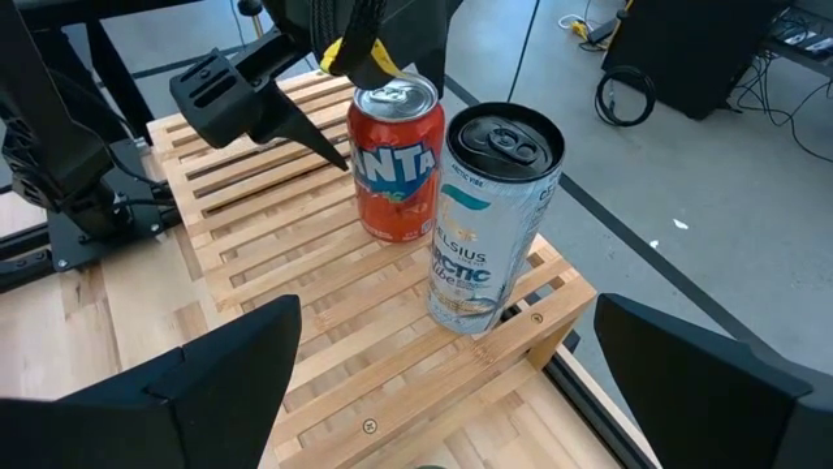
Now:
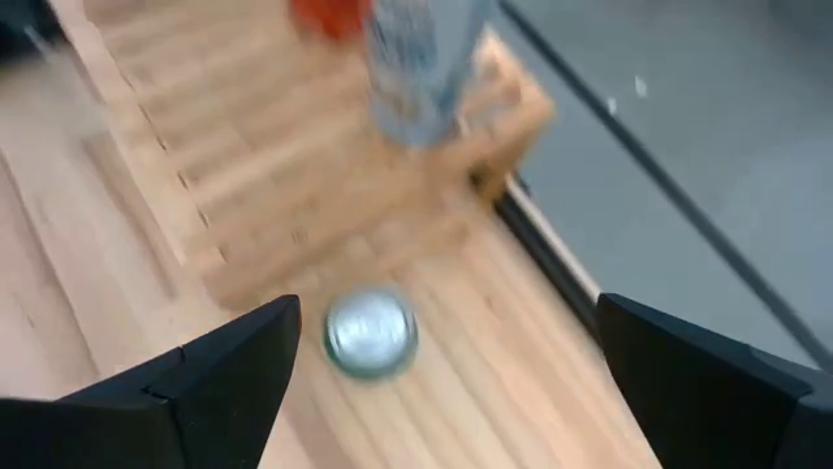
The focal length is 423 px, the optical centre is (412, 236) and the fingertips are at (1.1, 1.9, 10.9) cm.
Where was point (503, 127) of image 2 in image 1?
[550, 311]
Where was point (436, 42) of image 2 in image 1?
[488, 268]
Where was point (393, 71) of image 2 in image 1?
[452, 284]
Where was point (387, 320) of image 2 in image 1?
out of view
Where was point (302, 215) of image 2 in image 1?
[371, 403]
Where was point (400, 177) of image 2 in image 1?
[457, 364]
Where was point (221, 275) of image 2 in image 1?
[296, 462]
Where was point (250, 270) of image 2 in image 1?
[323, 460]
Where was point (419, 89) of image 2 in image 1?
[475, 300]
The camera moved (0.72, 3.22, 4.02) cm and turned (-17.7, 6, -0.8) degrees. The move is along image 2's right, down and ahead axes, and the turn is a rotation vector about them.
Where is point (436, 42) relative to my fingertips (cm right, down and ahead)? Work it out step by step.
In image 1: (488, 268)
Lens distortion: small
With the camera's turn undone = (488, 268) rotated by (17.7, -6, 0.8) degrees = (444, 137)
Disparity in y = 137 − 42 = 95 px
Pixels from centre = 137 − 236 = -99 px
Depth = (focal length × move down − pixels from centre × move ahead) / disparity = (423 × 3.22 − (-99) × 4.02) / 95 = (1362.06 − (-397.98)) / 95 = 1760.04 / 95 = 18.5 cm
Right of the camera = (x − centre x) × depth / focal length = (436 − 412) × 18.5 / 423 = 1.0 cm
Down from the camera = (y − centre y) × depth / focal length = (42 − 236) × 18.5 / 423 = -8.5 cm
Offset = (right, down, depth) − fingertips = (1.0, -8.5, 18.5) − (1.1, 1.9, 10.9) = (-0.1, -10.4, 7.6) cm
Between the fingers? no
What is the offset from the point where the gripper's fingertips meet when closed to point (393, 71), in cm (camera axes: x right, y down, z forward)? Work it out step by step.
In image 1: (452, 284)
Lens distortion: small
With the camera's turn undone = (452, 284) rotated by (17.7, -6, 0.8) degrees = (408, 152)
Disparity in y = 152 − 71 = 81 px
Pixels from centre = 152 − 236 = -84 px
Depth = (focal length × move down − pixels from centre × move ahead) / disparity = (423 × 3.22 − (-84) × 4.02) / 81 = (1362.06 − (-337.68)) / 81 = 1699.74 / 81 = 21.0 cm
Right of the camera = (x − centre x) × depth / focal length = (393 − 412) × 21.0 / 423 = -0.9 cm
Down from the camera = (y − centre y) × depth / focal length = (71 − 236) × 21.0 / 423 = -8.2 cm
Offset = (right, down, depth) − fingertips = (-0.9, -8.2, 21.0) − (1.1, 1.9, 10.9) = (-2.0, -10.1, 10.1) cm
Between the fingers? no
